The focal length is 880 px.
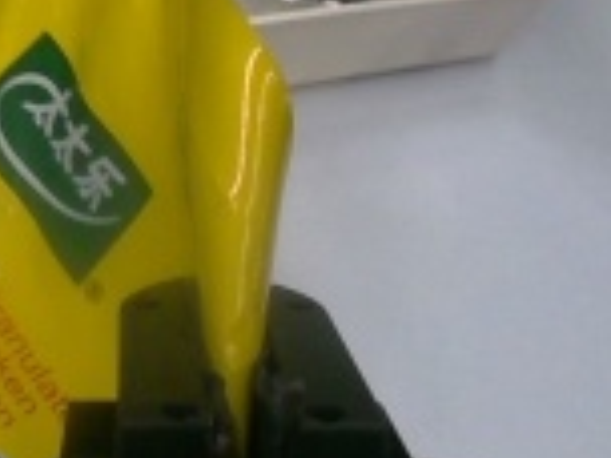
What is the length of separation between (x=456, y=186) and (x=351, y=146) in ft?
0.138

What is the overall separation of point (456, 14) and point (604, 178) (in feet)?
0.310

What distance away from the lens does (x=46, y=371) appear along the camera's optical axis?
0.359 feet

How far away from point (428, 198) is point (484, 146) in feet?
0.131

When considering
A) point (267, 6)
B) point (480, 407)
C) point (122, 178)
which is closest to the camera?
point (122, 178)

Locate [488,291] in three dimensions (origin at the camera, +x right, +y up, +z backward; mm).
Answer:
(63, -23, -328)

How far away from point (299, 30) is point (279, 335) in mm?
227

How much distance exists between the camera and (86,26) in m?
0.109

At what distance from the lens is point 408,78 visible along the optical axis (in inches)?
14.80

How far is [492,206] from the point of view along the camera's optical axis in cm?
35.1

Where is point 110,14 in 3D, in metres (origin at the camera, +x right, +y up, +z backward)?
(-0.024, 0.026, -0.106)

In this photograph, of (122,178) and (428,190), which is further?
(428,190)

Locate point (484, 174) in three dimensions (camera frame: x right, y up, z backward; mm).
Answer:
(66, 20, -360)

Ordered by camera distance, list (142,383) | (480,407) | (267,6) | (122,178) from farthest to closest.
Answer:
1. (267,6)
2. (480,407)
3. (122,178)
4. (142,383)

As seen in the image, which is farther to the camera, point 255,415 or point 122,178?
point 122,178

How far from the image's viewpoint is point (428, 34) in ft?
1.137

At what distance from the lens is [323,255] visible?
1.029 feet

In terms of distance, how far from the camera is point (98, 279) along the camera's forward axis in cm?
10.9

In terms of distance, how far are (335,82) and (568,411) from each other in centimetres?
15.1

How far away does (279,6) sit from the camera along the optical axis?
1.100ft

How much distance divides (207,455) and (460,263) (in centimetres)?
26.5

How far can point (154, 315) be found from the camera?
94mm
